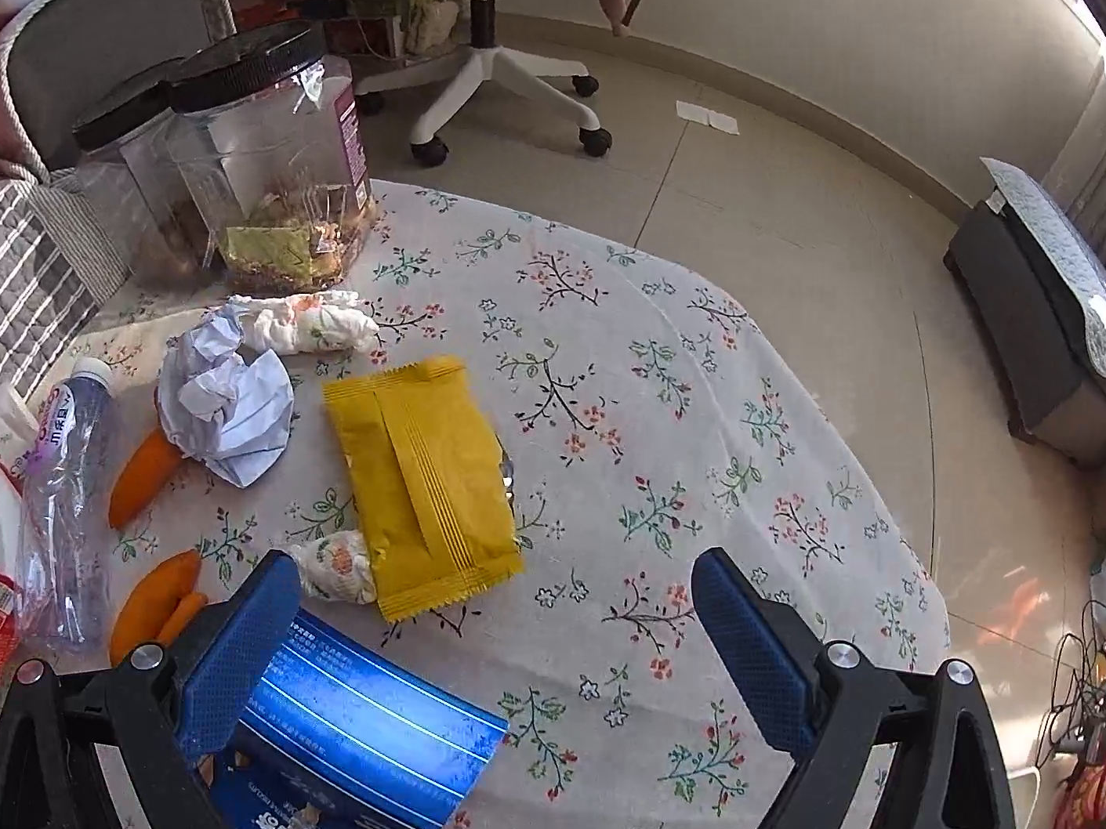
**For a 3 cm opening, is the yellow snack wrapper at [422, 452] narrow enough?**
no

